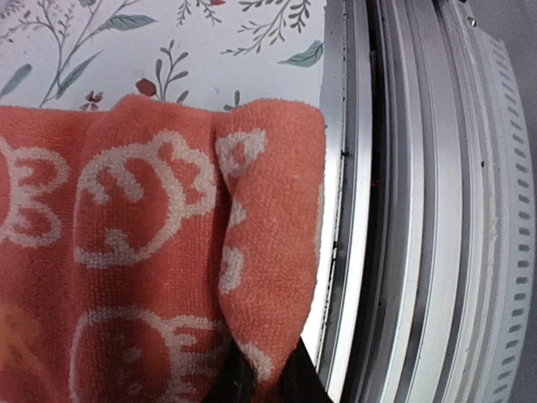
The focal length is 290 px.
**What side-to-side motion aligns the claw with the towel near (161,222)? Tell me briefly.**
Roughly 33 mm to the left for the towel.

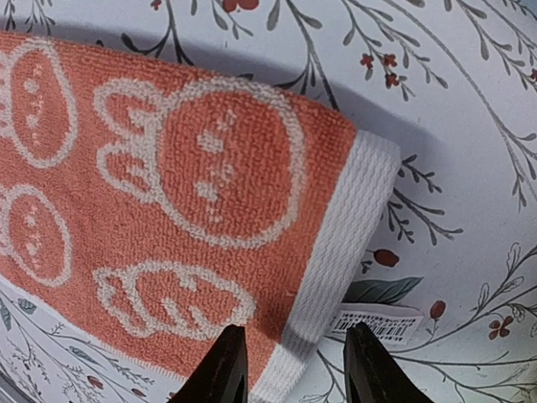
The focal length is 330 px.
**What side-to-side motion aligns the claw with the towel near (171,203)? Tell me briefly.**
Roughly 38 mm to the left for the towel.

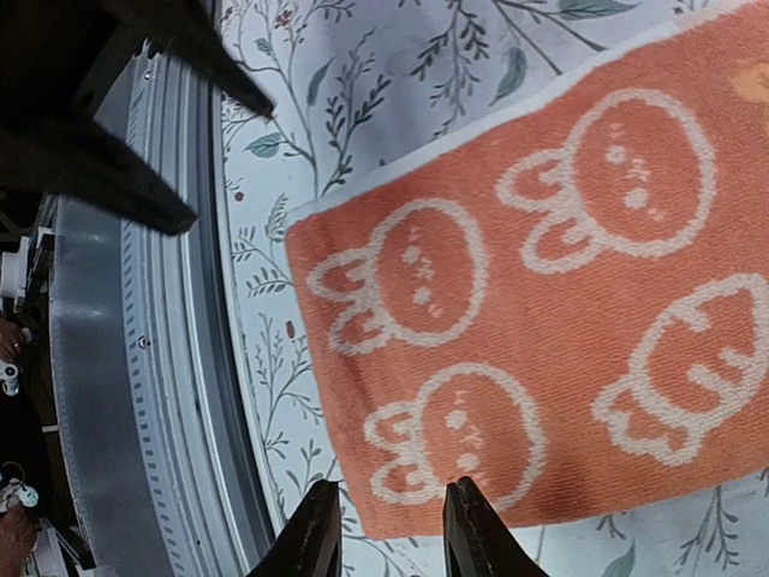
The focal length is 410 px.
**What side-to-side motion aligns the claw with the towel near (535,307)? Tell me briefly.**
Roughly 42 mm to the right for the towel.

